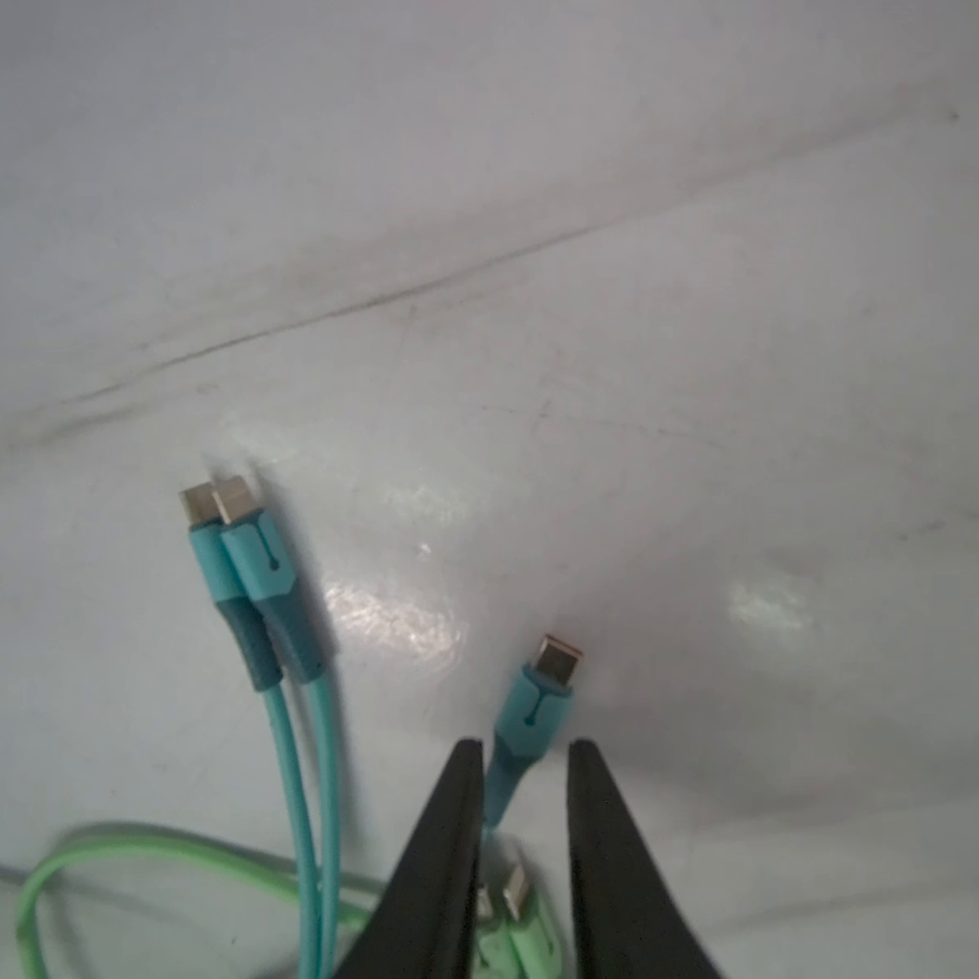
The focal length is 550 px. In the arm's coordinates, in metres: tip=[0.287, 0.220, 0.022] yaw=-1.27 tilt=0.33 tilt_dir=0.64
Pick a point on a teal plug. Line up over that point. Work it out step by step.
Teal plug: pixel (538, 701)
Where the gripper would land: (533, 745)
Error right in the picture ≈ 0.000 m
Error up in the picture ≈ 0.008 m
Picture right, in the arm's axes = (cos(yaw), sin(yaw)) = (cos(-1.27), sin(-1.27)) = (0.296, -0.955)
Picture up, in the arm's axes = (-sin(yaw), cos(yaw)) = (0.955, 0.296)
Move = error right · picture right + error up · picture up = 0.000 · (0.296, -0.955) + 0.008 · (0.955, 0.296) = (0.008, 0.002) m
Goal = tip + move = (0.287, 0.220) + (0.008, 0.002) = (0.295, 0.222) m
Distance to move = √(0.008² + 0.002²) = 0.008 m
Lined up already (within 0.02 m)? 0.008 < 0.02, so yes
